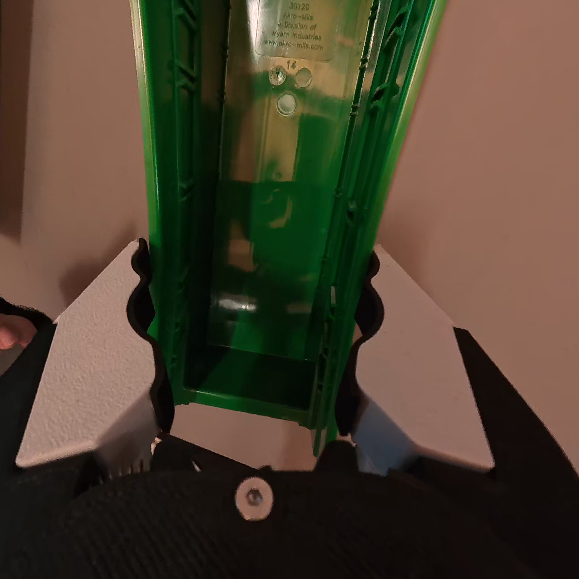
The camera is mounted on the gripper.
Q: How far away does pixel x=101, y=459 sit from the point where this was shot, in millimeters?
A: 60mm.
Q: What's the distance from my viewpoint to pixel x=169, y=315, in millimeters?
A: 153mm.
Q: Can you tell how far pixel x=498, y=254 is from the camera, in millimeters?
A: 254mm.
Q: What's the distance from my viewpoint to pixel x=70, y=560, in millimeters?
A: 43mm.
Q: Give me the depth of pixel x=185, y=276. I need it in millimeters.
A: 160mm.
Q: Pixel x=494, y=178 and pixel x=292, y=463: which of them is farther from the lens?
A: Pixel x=292, y=463.
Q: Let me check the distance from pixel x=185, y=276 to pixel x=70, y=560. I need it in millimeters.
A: 127mm.
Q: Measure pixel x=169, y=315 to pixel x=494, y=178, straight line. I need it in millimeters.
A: 225mm.
